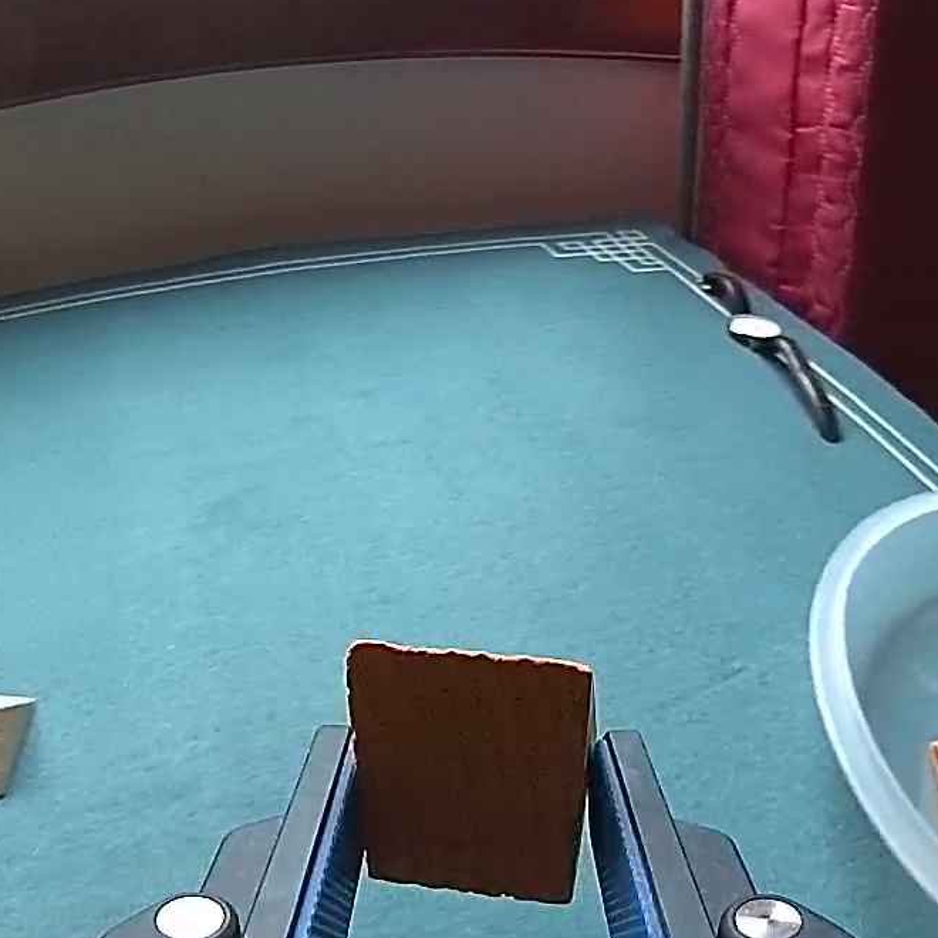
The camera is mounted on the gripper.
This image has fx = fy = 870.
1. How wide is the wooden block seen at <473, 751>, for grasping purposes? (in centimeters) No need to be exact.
3
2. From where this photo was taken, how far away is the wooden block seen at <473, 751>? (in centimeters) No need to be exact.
10
